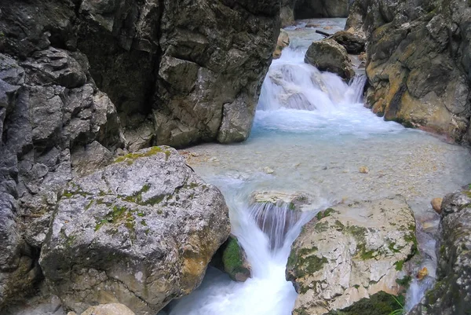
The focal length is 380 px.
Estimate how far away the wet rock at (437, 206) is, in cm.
649.6
